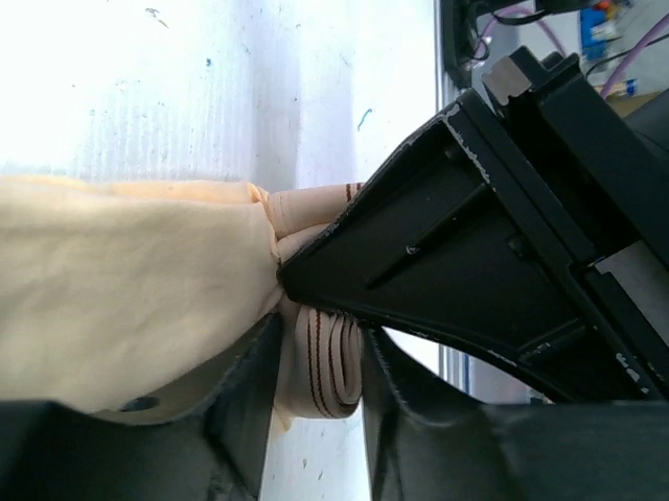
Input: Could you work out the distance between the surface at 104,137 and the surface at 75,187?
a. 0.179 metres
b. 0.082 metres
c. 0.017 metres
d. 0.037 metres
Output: c
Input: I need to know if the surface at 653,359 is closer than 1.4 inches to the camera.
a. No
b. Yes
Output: a
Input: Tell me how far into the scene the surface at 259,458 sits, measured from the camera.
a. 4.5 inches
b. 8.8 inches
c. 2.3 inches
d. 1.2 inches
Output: a
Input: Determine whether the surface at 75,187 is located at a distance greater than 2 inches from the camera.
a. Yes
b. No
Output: a
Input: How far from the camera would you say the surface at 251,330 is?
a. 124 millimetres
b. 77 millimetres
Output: a
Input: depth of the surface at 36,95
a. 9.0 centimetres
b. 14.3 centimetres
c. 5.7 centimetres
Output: a
